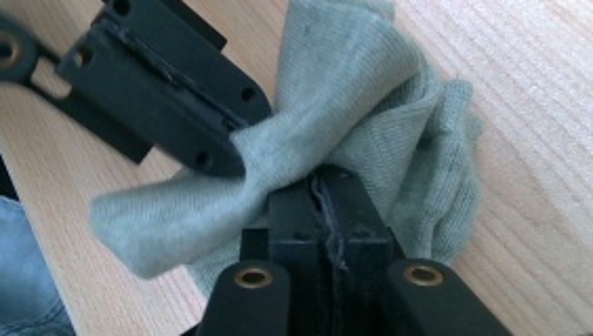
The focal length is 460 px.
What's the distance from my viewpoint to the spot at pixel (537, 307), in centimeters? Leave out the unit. 10.2
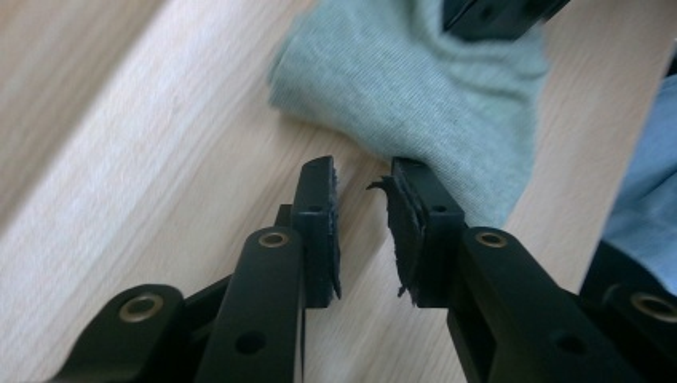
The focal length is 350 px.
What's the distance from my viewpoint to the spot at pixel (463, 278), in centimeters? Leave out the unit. 6.7
